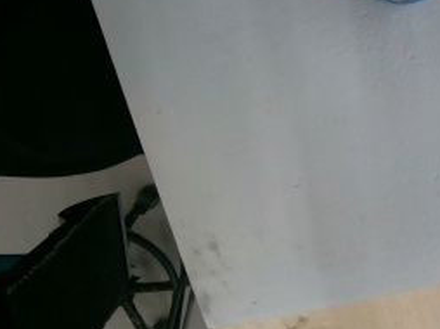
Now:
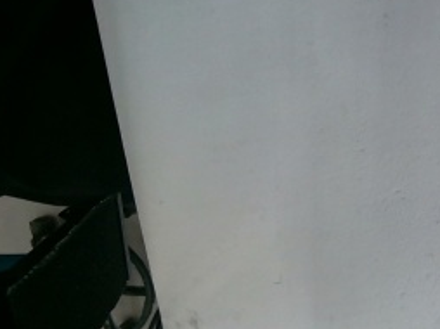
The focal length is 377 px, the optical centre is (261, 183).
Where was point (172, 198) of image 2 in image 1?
[170, 107]
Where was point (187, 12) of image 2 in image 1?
out of view
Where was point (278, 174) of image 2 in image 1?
[277, 59]
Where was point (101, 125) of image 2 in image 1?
[91, 67]
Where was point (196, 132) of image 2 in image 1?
[184, 27]
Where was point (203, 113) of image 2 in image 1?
[188, 4]
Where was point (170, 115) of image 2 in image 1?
[154, 12]
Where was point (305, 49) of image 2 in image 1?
out of view
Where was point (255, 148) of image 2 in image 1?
[249, 33]
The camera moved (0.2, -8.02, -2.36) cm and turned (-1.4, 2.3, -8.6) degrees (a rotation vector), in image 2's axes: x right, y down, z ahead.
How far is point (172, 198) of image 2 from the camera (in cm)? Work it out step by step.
Match in image 1: (170, 107)
Lens distortion: small
With the camera's turn undone = (170, 107) rotated by (1.4, -2.3, 8.6) degrees = (167, 82)
Shift in y = 82 - 198 = -116 px
Pixels from centre = 82 - 183 = -101 px
Depth = (focal length · move down - pixels from centre · move ahead) / shift = (377 · (-8.02) - (-101) · (-2.36)) / (-116) = (-3023.54 - 238.36) / (-116) = -3261.9 / (-116) = 28.1 cm
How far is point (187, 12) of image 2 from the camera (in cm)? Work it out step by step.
Match in image 1: out of view, so can't triangulate
Estimated depth ≈ 24.5 cm
